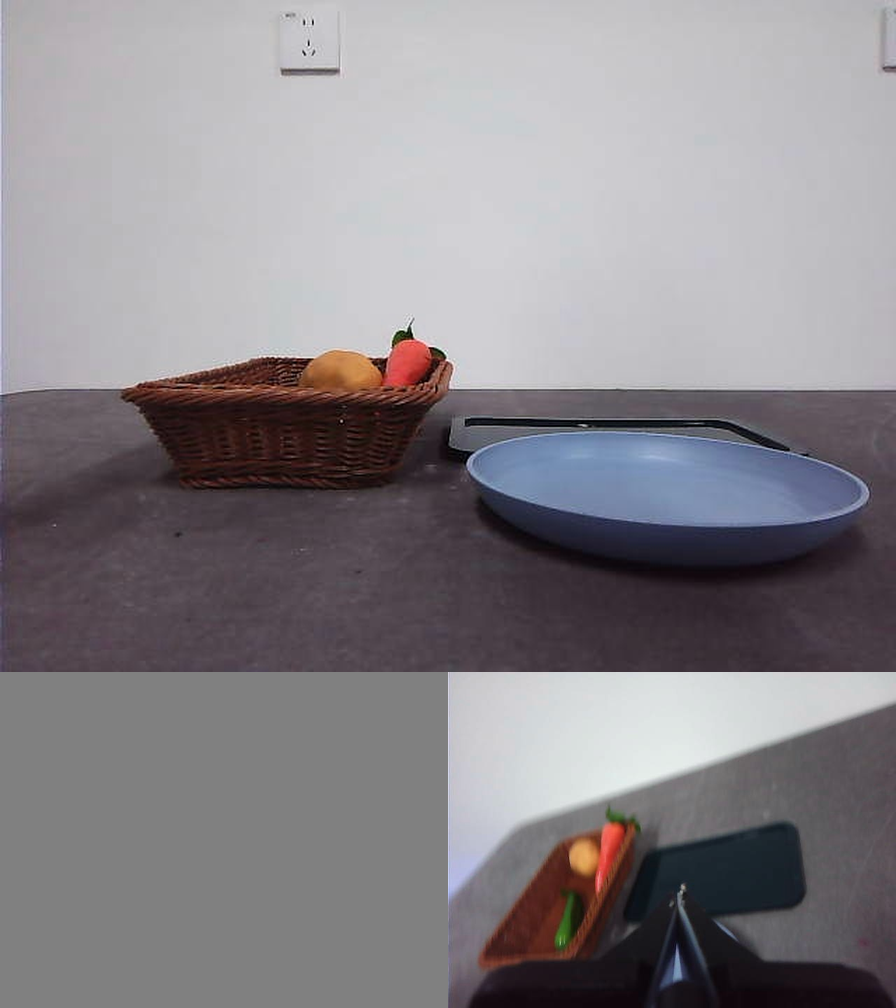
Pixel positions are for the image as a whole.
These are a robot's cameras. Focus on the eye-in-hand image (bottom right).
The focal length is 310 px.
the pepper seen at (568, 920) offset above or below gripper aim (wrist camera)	216 millimetres down
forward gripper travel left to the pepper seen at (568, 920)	299 millimetres
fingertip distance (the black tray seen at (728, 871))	349 millimetres
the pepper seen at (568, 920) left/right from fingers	165 millimetres left
